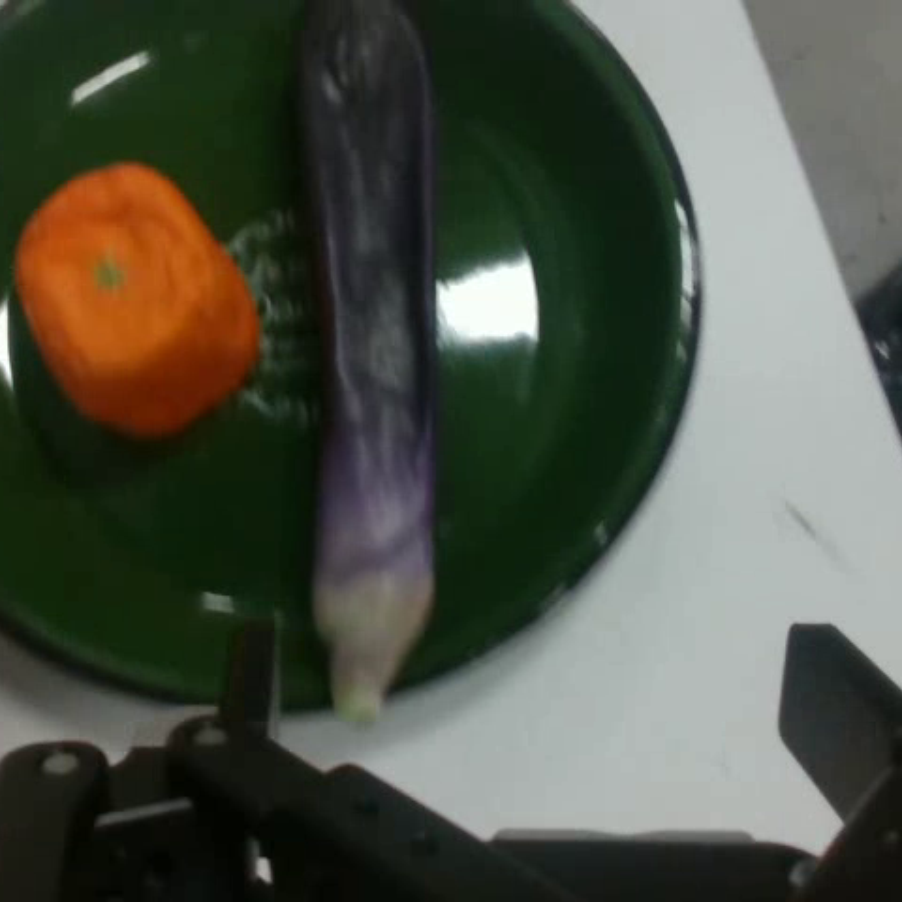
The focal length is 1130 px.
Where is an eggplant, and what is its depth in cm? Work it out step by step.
Location: (371, 339)
Edge pixels: (328, 359), (435, 358)
Apparent span = sqrt((435 - 328)^2 + (359 - 358)^2) = 107 px
Real span: about 2.7 cm
Depth = focal length * real span / apparent span = 1130 * 2.7 / 107 = 28.5 cm
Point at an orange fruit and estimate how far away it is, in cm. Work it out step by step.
Location: (132, 303)
Edge pixels: (56, 191), (208, 413)
Apparent span = sqrt((208 - 56)^2 + (413 - 191)^2) = 269 px
Real span: about 6.9 cm
Depth = focal length * real span / apparent span = 1130 * 6.9 / 269 = 29.0 cm
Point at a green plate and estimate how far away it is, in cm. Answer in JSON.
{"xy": [560, 188], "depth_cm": 32.7}
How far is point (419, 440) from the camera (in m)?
0.281
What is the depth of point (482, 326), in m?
0.323
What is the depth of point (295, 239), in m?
0.330
